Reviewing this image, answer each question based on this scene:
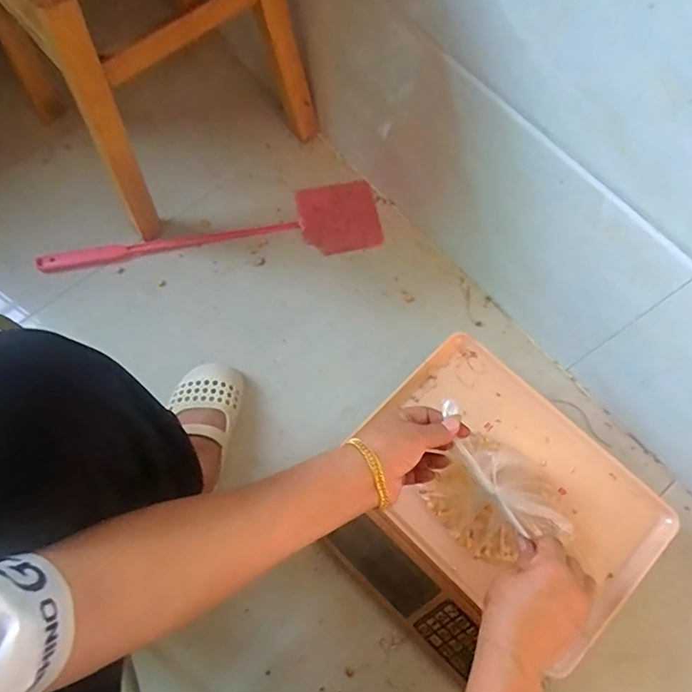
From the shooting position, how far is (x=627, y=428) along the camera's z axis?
2.391ft

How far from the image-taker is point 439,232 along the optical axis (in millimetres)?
827

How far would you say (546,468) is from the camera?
0.597 m

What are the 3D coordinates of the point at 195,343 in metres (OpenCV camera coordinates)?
(-0.223, -0.003, 0.763)

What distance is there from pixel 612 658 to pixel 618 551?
184mm

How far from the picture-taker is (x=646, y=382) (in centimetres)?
64.2

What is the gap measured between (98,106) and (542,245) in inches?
21.99

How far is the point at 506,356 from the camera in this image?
78.3 centimetres

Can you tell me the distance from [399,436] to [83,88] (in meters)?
0.537

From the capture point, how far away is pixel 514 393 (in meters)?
0.634

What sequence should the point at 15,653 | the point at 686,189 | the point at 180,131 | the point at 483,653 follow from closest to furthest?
the point at 15,653
the point at 483,653
the point at 686,189
the point at 180,131

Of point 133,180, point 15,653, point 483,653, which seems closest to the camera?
point 15,653

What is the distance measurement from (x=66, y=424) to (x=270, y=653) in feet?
1.520

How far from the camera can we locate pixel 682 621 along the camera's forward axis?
65.2 centimetres

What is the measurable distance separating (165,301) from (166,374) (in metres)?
0.120

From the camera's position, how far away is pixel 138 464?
13.98 inches

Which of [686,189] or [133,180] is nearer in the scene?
[686,189]

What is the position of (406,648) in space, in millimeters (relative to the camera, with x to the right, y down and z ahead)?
(77, 382, 630)

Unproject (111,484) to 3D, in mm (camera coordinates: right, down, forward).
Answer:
(-161, 95, 345)

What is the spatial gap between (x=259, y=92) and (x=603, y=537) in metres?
0.827

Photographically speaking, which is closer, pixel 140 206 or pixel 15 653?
pixel 15 653

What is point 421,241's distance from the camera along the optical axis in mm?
847

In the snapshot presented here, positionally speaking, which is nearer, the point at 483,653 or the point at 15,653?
the point at 15,653
